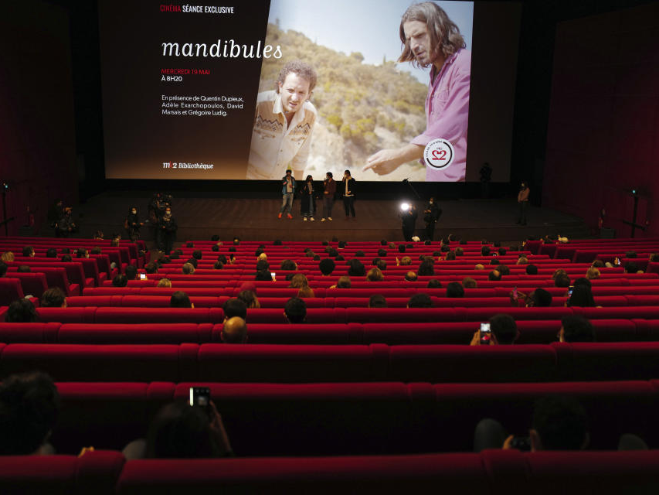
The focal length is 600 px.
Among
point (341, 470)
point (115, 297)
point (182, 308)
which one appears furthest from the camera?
point (115, 297)

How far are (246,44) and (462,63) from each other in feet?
21.4

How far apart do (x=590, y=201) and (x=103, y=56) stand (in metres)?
14.7

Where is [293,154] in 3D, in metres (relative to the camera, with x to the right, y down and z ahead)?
(-1.13, -2.89, 18.59)

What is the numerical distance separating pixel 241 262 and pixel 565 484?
8.39 m

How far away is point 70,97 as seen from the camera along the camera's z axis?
669 inches

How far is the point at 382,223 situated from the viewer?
52.2 feet

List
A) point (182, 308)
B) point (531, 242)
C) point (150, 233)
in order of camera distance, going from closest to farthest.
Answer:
point (182, 308) < point (531, 242) < point (150, 233)

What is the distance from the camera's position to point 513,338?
371 cm

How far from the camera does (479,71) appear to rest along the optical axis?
18.8 meters

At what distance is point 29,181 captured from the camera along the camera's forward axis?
47.0 feet

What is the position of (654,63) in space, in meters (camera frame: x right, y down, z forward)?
(7.38, -4.17, 13.75)

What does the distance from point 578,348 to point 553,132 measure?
16312 mm

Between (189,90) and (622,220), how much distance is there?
495 inches

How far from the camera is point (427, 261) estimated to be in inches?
306

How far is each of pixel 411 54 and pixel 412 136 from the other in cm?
244

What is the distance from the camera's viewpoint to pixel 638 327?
13.1 ft

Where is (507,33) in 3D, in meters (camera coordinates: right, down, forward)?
(5.50, -6.62, 18.69)

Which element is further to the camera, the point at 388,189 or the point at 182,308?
the point at 388,189

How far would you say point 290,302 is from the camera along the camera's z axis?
422cm

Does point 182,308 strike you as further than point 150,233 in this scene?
No

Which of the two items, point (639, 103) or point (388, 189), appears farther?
point (388, 189)

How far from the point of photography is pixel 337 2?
58.7ft
